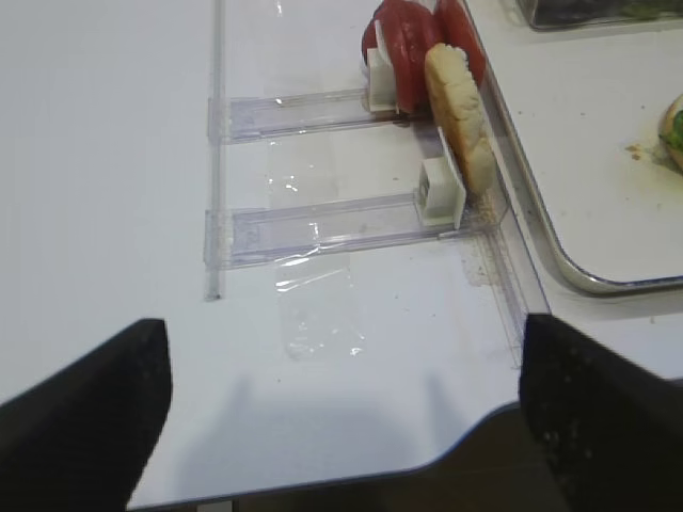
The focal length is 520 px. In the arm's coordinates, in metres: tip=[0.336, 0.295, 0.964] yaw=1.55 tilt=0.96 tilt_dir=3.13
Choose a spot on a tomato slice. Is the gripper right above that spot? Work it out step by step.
Tomato slice: pixel (451, 16)
Where the gripper would land: (348, 468)
Error right in the image ≈ 0.071 m
Error up in the image ≈ 0.257 m
Image right, in the arm's axes = (cos(yaw), sin(yaw)) = (cos(1.55), sin(1.55)) = (0.021, 1.000)
Image up, in the arm's axes = (-sin(yaw), cos(yaw)) = (-1.000, 0.021)
Move = error right × image right + error up × image up = 0.071 × (0.021, 1.000) + 0.257 × (-1.000, 0.021) = (-0.256, 0.076) m
Goal = tip + move = (0.336, 0.295) + (-0.256, 0.076) = (0.080, 0.371) m
Length of the move = √((-0.256)² + 0.076²) = 0.267 m
Lined up (within 0.02 m)? 0.267 ≥ 0.02, so no
